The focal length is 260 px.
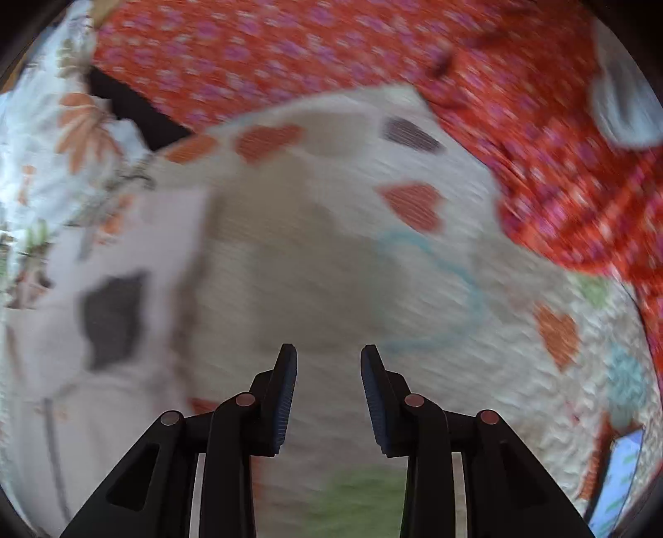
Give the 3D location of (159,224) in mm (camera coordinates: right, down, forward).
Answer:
(-169, -61, 211)

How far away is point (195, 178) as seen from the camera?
23.7 cm

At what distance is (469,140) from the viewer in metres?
0.24

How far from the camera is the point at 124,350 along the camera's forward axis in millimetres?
134

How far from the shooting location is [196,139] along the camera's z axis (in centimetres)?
29.2

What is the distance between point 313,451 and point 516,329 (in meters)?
0.17

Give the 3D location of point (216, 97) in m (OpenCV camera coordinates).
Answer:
(-0.176, -0.299, 0.294)

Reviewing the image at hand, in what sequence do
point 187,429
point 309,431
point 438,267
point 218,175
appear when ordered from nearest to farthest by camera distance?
1. point 187,429
2. point 309,431
3. point 438,267
4. point 218,175

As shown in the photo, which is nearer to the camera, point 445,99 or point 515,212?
point 515,212

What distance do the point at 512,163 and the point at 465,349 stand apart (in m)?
0.22

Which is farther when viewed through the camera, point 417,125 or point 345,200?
point 417,125

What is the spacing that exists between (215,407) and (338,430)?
0.265ft

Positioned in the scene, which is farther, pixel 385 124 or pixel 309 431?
pixel 385 124

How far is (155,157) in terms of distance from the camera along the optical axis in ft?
0.92

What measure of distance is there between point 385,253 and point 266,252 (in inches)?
3.59

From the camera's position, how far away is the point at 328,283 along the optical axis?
0.18 meters

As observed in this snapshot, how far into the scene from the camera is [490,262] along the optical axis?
7.07 inches

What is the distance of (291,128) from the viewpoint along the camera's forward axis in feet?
0.88

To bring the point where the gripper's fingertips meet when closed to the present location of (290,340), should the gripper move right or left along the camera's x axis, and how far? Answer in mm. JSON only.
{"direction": "left", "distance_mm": 25}

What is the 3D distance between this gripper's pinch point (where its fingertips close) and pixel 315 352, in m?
0.03

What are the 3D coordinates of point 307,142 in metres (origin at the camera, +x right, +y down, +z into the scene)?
(-0.022, -0.157, 0.249)

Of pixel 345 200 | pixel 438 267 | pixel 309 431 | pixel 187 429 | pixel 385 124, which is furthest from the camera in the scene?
pixel 385 124

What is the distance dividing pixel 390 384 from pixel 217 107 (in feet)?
1.45

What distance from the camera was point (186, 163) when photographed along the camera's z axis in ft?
0.84

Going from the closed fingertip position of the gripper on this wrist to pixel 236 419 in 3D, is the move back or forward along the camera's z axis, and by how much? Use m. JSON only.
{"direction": "back", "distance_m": 0.063}

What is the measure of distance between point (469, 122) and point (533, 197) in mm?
129

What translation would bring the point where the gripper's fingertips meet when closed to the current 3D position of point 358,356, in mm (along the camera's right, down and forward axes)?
(18, 9, 27)
